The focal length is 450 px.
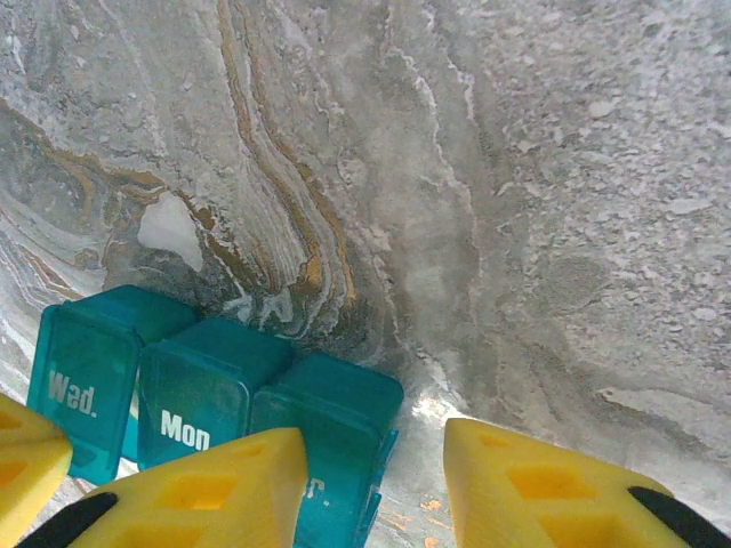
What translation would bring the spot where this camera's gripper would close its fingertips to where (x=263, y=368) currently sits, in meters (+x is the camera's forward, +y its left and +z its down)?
(0.004, 0.024, -0.015)

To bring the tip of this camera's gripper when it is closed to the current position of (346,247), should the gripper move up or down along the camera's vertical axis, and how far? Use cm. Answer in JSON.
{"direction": "up", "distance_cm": 4.2}

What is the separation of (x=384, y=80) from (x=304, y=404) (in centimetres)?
6.7

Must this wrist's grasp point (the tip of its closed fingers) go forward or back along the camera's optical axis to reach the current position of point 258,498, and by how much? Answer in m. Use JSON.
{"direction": "back", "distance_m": 0.030}

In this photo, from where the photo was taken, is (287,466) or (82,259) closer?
(287,466)

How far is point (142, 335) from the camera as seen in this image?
10.1cm

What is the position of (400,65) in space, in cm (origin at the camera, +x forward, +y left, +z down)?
(8.8, -0.7, -4.1)

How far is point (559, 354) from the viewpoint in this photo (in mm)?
92

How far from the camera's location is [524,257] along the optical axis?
89mm

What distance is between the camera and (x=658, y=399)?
8.8 cm

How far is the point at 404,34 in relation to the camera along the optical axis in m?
0.086

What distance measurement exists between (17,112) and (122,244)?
48 millimetres

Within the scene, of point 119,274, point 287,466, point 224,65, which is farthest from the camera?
point 119,274

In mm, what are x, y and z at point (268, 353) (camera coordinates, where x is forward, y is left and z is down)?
(104, 23, 18)

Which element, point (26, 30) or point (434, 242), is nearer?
point (434, 242)

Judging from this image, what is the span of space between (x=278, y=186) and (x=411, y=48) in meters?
0.041

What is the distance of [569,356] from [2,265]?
0.169 meters

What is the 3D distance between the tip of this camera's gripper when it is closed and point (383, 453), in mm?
4

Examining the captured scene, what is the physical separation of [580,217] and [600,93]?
22 millimetres

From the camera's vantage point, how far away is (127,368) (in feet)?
0.333

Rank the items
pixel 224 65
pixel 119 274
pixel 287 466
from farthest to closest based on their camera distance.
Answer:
pixel 119 274 > pixel 224 65 > pixel 287 466

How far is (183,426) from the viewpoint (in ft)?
0.328

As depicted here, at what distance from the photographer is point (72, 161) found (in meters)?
0.122

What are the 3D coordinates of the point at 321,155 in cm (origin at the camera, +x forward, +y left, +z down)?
(9.8, 1.0, -2.6)

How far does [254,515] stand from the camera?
6.0 centimetres

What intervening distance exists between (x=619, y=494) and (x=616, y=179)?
0.173 feet

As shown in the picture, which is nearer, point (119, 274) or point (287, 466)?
point (287, 466)
